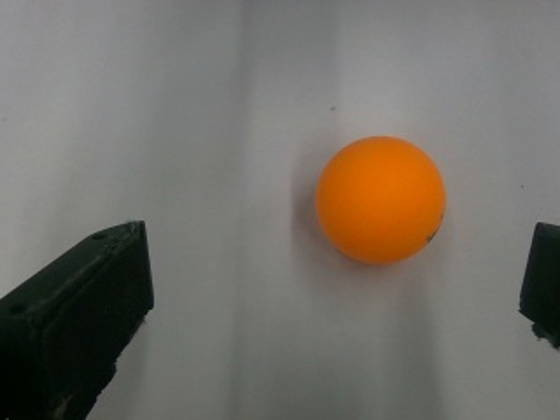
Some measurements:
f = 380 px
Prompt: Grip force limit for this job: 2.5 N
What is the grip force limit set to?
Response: 2.5 N

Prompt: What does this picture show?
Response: An orange ball rests on a pale grey-white surface, with the dark jaws of a gripper on either side of the view.

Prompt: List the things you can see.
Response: Orange ball, dark gripper jaws, pale surface

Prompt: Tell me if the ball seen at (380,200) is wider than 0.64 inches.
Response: yes

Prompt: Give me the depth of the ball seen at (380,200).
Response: 4.2 inches

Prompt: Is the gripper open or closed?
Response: The gripper is open.

